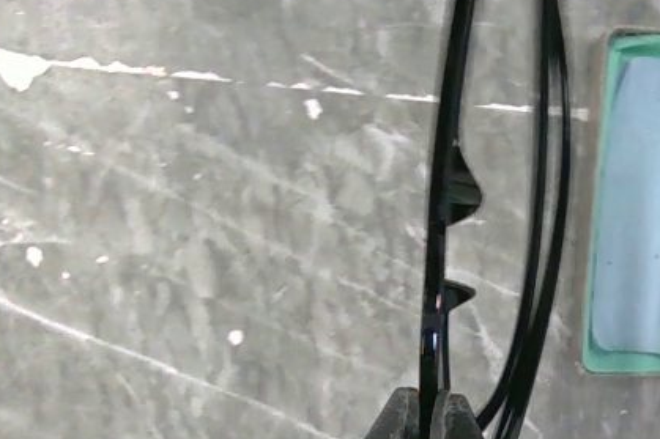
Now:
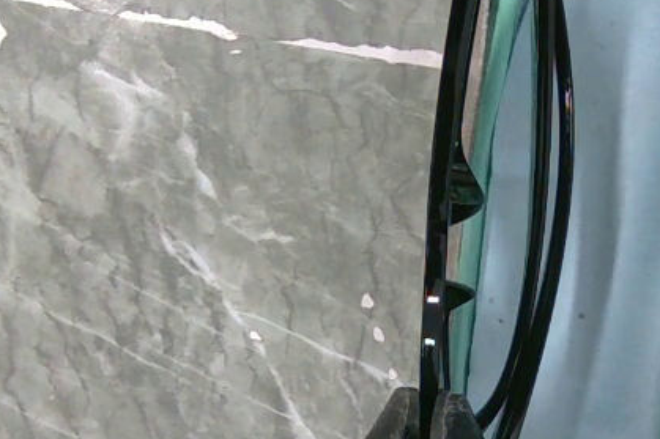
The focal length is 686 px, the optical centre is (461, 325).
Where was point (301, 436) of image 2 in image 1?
[488, 347]
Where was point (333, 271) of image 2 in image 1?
[507, 239]
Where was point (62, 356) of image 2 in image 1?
[341, 305]
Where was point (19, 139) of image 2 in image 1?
[324, 171]
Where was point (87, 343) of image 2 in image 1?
[357, 296]
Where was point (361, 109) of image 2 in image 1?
[524, 142]
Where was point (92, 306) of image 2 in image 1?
[362, 271]
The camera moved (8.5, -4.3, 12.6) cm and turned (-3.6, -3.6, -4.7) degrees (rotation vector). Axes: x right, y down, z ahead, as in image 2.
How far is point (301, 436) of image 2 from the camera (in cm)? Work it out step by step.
Same point in image 1: (488, 347)
Lens distortion: small
With the camera's turn undone = (488, 347) rotated by (3.6, 3.6, 4.7) degrees = (531, 308)
Disparity in x = 531 - 301 = 230 px
Pixels from centre = 531 - 461 = 70 px
Depth = (focal length · move right - pixels from centre · move ahead) / disparity = (686 · 8.5 - 70 · 12.6) / 230 = (5831 - 882) / 230 = 4949 / 230 = 21.5 cm
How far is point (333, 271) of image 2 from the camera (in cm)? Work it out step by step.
Same point in image 1: (507, 239)
Lens distortion: small
With the camera's turn undone = (507, 239) rotated by (3.6, 3.6, 4.7) degrees = (560, 200)
Disparity in x = 560 - 333 = 227 px
Pixels from centre = 560 - 461 = 99 px
Depth = (focal length · move right - pixels from centre · move ahead) / disparity = (686 · 8.5 - 99 · 12.6) / 227 = (5831 - 1247.4) / 227 = 4583.6 / 227 = 20.2 cm
